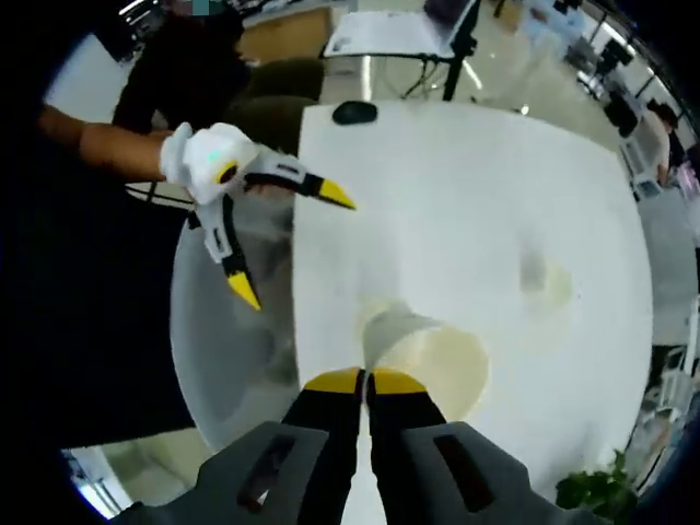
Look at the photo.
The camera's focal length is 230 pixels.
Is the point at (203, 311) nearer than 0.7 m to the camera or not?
yes
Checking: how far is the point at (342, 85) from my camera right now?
~1343 mm
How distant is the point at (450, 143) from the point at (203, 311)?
~551 mm
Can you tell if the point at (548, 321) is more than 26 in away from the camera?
no
